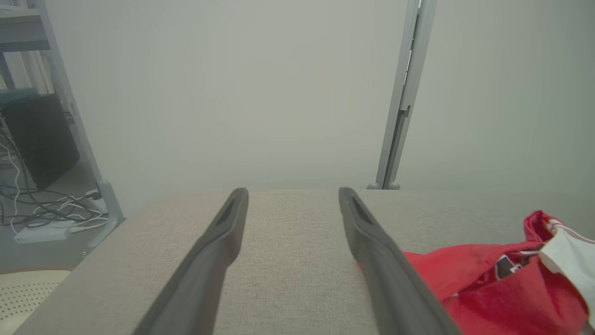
the point at 357,111/the point at 459,237 farther from lens: The point at 357,111.
viewer distance to the point at 241,169: 77.2 centimetres.
viewer distance to the point at 54,221: 94.7 centimetres.
the point at 545,263 z-depth: 21.1 centimetres.
depth of the point at 385,51: 61.9 centimetres.
depth of the point at 435,238: 33.9 centimetres.
